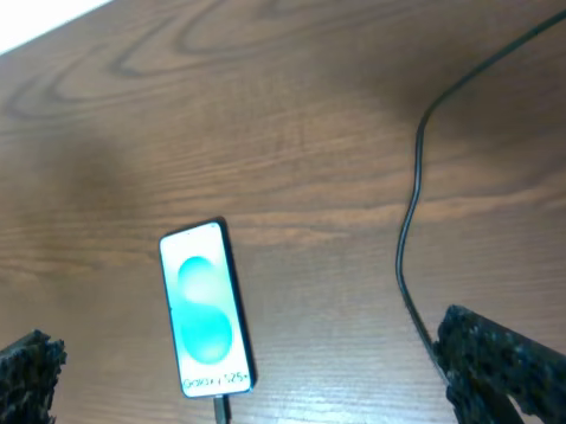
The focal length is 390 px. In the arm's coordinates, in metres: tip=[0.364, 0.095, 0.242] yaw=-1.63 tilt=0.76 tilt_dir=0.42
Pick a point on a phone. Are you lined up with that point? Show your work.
Phone: at (208, 331)
Spot straight below the gripper: (352, 316)
Offset right in the image ~ -0.131 m
Offset up in the image ~ -0.016 m
Image right, in the arm's axes = (cos(yaw), sin(yaw)) = (cos(-1.63), sin(-1.63)) = (-0.059, -0.998)
Image up, in the arm's axes = (-sin(yaw), cos(yaw)) = (0.998, -0.059)
Move = offset right * image right + offset up * image up = -0.131 * (-0.059, -0.998) + (-0.016) * (0.998, -0.059) = (-0.008, 0.132) m
Goal = tip + move = (0.364, 0.095) + (-0.008, 0.132) = (0.356, 0.227) m
Length of the move = sqrt((-0.008)**2 + 0.132**2) = 0.132 m
Lined up (within 0.02 m)? 0.132 >= 0.02, so no
